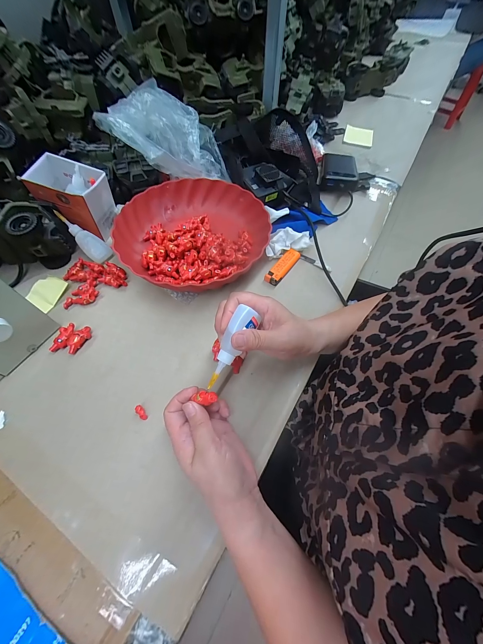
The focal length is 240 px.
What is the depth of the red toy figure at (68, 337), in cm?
32.7
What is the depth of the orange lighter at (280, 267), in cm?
40.3
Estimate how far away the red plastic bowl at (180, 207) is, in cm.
41.0
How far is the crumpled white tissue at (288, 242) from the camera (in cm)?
41.0
